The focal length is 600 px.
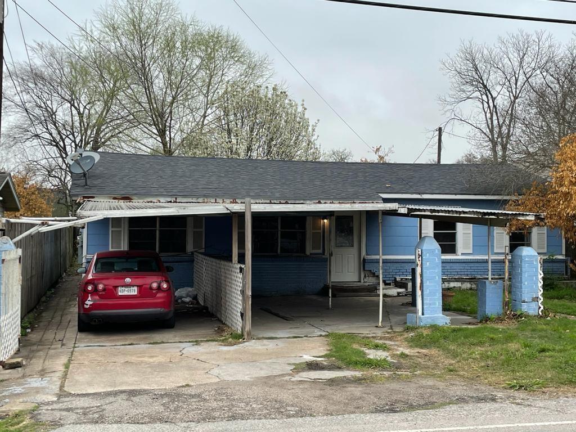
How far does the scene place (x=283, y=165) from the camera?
18.9 m

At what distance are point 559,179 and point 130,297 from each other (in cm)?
1017

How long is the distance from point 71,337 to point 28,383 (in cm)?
338

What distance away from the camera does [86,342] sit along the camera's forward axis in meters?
10.1

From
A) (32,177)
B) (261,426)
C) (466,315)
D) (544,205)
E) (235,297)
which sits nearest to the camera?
(261,426)

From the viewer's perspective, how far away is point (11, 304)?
855cm

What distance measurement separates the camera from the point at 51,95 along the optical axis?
29.8 meters

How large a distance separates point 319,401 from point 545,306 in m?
9.09

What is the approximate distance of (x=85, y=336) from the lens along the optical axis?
35.0 feet

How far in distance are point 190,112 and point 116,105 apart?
12.1 ft

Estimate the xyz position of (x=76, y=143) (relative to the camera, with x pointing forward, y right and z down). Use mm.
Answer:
(30234, -10589, -3614)

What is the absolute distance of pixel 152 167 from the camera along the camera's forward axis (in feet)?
56.2

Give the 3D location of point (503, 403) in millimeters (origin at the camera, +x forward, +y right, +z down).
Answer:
(6320, 2255, 1961)

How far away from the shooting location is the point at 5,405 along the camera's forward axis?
20.7 feet

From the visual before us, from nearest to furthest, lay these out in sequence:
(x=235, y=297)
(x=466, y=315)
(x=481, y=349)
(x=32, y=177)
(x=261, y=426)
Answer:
(x=261, y=426) → (x=481, y=349) → (x=235, y=297) → (x=466, y=315) → (x=32, y=177)

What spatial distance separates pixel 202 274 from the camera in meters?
14.7

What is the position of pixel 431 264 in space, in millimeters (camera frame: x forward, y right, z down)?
(11273, 2669, 907)

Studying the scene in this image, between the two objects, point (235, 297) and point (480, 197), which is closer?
point (235, 297)

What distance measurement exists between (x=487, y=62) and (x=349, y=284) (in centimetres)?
2141

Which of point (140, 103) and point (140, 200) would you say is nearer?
point (140, 200)

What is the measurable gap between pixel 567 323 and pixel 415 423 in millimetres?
6866

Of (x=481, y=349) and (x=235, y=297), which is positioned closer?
(x=481, y=349)

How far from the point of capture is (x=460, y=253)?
1816 centimetres
